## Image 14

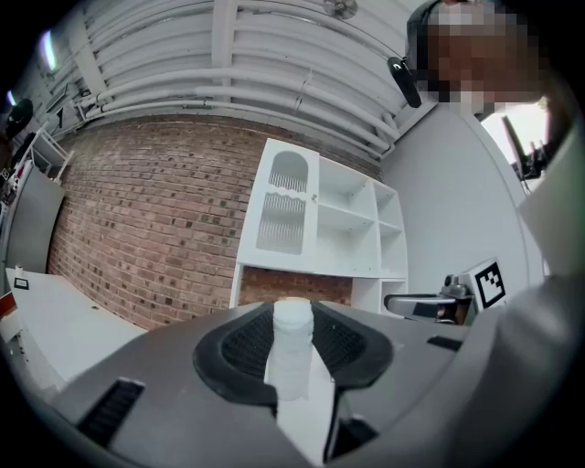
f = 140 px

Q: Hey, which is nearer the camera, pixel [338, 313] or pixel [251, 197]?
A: Pixel [338, 313], it seems.
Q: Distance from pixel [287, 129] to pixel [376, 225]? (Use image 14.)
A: About 47.9 inches, straight-line.
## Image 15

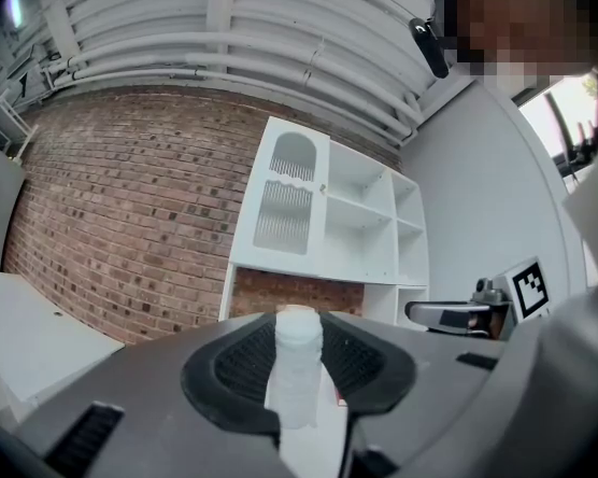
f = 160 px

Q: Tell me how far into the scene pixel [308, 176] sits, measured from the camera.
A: Estimated at 24.3 inches.
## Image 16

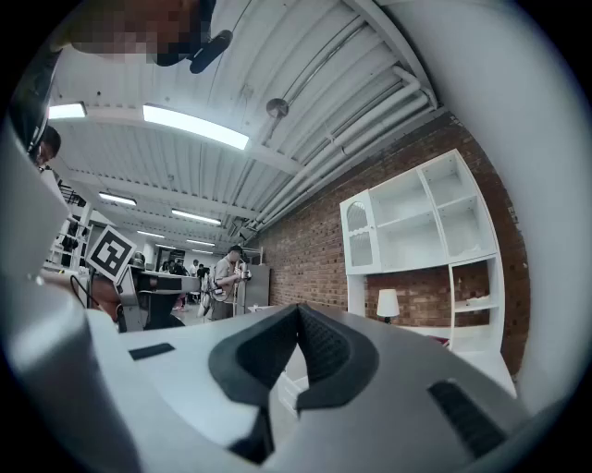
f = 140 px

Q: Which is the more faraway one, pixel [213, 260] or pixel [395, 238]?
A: Pixel [213, 260] is further.
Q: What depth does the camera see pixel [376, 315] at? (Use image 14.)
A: Estimated at 2.5 inches.
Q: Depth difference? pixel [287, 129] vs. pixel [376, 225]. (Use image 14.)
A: 17.8 inches more distance.
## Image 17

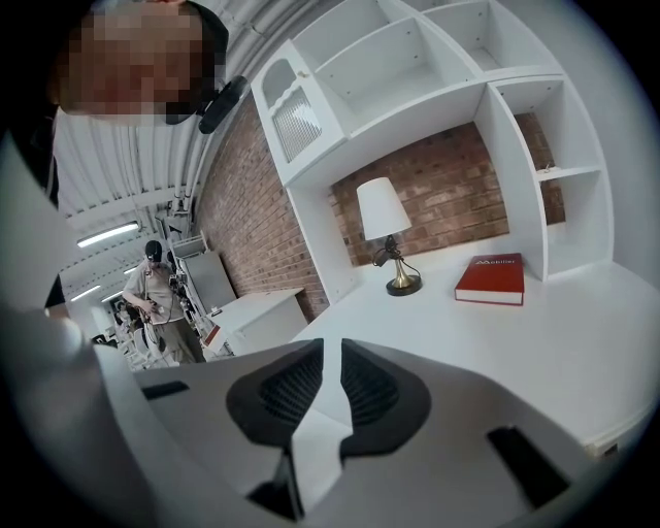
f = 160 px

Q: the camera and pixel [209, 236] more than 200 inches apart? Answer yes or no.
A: No
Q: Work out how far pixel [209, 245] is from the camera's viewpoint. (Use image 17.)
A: Somewhere near 95.3 inches.
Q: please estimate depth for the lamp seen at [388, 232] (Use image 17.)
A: Somewhere near 17.0 inches.
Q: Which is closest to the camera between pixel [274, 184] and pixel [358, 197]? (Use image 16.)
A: Pixel [358, 197] is the nearer one.
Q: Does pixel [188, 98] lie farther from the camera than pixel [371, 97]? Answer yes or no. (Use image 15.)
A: No
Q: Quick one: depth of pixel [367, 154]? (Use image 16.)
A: Roughly 56.4 inches.
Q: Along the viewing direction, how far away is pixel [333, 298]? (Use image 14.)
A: It's 34.2 inches away.
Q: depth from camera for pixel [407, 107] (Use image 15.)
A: Depth: 35.6 inches.
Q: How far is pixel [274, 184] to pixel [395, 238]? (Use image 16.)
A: Around 86.1 inches, point to point.
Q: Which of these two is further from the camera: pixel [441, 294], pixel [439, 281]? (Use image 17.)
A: Pixel [439, 281] is the more distant one.
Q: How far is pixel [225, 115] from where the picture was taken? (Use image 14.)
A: It's about 40.9 inches away.
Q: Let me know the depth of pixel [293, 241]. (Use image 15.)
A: I'd estimate 21.4 inches.
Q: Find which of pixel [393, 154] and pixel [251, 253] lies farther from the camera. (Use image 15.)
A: Looks like pixel [393, 154].
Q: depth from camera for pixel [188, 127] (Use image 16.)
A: Approximately 39.4 inches.
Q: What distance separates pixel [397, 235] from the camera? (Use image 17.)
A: The camera is 27.2 inches from pixel [397, 235].
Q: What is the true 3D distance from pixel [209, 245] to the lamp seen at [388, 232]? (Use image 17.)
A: My estimate is 122.9 inches.
